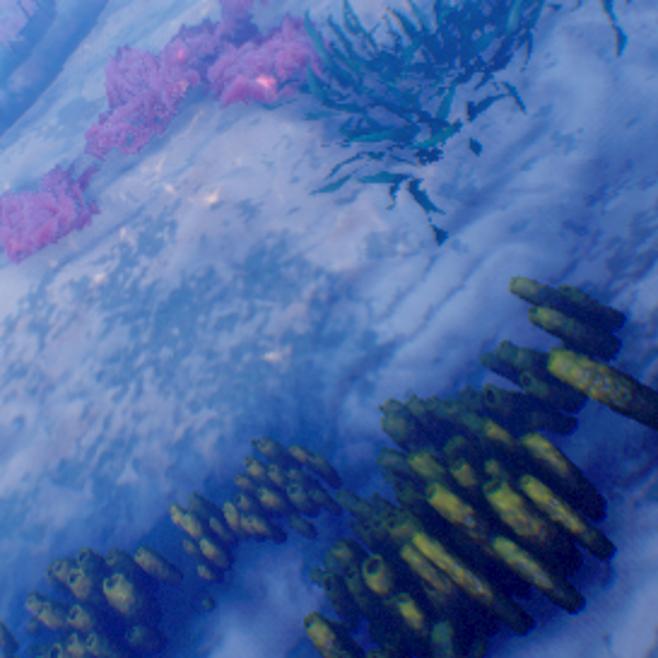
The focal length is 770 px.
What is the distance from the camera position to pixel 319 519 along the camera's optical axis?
21.5 ft

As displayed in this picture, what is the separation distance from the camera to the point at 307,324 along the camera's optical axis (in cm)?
784

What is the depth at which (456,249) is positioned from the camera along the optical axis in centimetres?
756

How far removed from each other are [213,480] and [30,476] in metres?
2.10

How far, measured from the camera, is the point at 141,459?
7666 millimetres

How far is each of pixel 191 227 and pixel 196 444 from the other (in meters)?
2.73

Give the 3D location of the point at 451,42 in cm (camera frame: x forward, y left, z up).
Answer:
(830, -130, 308)

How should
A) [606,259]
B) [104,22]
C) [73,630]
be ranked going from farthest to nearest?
[104,22] → [73,630] → [606,259]

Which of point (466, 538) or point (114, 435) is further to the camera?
point (114, 435)

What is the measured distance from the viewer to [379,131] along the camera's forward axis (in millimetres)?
8492

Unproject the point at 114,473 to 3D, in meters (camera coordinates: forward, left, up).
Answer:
(7.68, 2.11, -1.38)

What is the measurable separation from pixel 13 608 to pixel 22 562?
453mm

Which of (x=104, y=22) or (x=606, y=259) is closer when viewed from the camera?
(x=606, y=259)

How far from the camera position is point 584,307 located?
5.44m

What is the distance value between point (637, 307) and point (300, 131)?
4.90 meters

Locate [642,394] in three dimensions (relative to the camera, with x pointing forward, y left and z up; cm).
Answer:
(448, -150, -26)

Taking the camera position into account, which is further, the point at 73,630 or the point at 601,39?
the point at 601,39

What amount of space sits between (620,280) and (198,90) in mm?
6631

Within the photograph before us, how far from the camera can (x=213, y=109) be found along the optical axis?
396 inches

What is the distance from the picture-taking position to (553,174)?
24.7 feet

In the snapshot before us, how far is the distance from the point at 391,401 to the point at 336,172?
3.28m

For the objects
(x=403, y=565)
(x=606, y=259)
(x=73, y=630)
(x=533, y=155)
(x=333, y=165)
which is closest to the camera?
(x=403, y=565)

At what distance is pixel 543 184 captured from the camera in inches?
297
